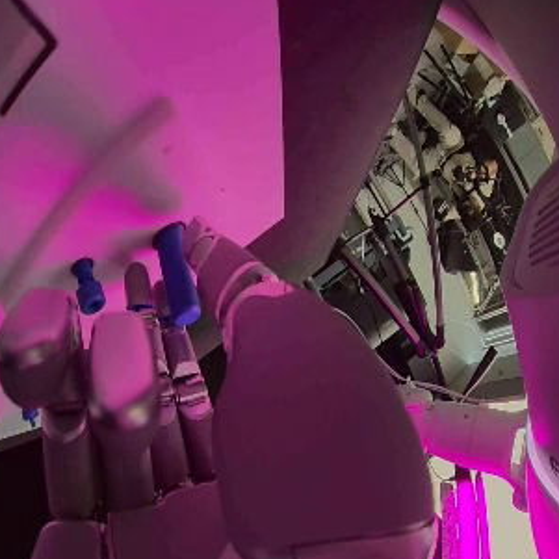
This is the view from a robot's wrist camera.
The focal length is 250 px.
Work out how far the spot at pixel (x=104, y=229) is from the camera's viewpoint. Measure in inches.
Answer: Approx. 3.8 inches.
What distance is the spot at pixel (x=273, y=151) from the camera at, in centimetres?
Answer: Approx. 15.4 centimetres.
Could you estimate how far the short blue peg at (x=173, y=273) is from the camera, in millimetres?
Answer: Approx. 116 millimetres.
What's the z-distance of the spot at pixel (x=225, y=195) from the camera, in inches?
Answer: Approx. 6.1 inches.
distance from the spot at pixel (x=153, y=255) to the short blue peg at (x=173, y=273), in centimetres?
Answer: Approx. 3.3 centimetres.
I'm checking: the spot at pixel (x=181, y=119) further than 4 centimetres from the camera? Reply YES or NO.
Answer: YES.
